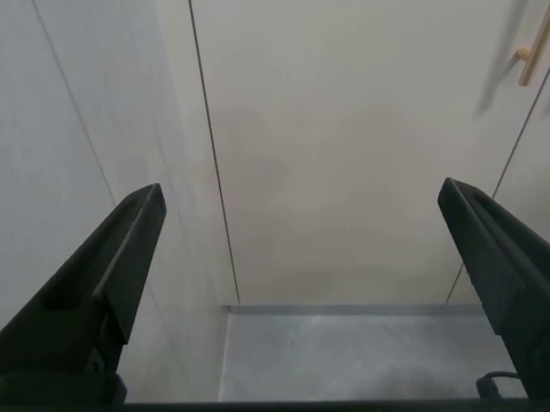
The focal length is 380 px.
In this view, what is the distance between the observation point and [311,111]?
0.44 m

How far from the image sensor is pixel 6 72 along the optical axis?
0.535 feet

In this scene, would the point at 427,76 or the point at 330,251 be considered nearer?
the point at 427,76

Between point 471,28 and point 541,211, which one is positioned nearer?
point 471,28

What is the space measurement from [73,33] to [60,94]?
0.132 ft

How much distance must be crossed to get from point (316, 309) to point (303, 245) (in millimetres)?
270

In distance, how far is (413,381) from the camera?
0.72m

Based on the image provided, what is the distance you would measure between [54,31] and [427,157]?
1.432ft

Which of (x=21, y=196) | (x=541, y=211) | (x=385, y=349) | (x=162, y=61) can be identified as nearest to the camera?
(x=21, y=196)

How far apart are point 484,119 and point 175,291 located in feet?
1.40

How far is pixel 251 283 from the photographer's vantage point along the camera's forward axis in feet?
2.17

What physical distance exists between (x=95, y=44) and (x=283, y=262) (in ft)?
1.49

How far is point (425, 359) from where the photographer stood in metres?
0.74

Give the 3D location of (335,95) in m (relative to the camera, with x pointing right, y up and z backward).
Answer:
(0.070, 0.128, -0.432)

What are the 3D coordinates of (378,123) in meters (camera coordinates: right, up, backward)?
(0.128, 0.102, -0.457)

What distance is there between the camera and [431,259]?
24.69 inches

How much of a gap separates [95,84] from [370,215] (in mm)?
421

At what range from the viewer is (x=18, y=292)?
17.5cm

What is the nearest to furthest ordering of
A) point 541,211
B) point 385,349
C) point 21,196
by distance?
point 21,196 → point 541,211 → point 385,349

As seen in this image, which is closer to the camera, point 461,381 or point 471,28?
point 471,28

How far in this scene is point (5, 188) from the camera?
0.539 ft

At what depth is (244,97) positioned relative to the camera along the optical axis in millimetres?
430

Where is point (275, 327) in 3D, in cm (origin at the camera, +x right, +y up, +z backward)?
(0.2, -26.3, -79.9)
